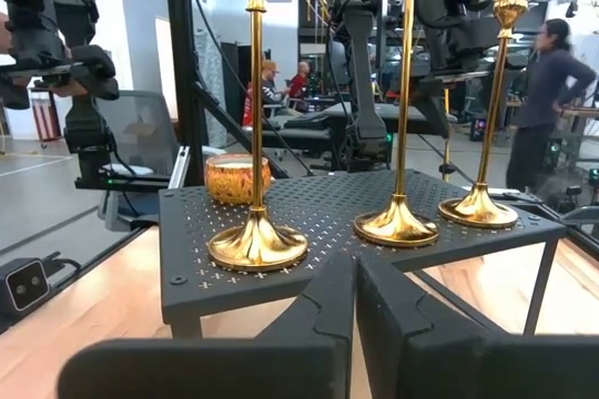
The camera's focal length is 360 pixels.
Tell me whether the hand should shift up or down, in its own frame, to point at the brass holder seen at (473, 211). down
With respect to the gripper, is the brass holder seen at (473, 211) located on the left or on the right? right
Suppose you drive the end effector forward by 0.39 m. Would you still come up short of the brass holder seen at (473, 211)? no
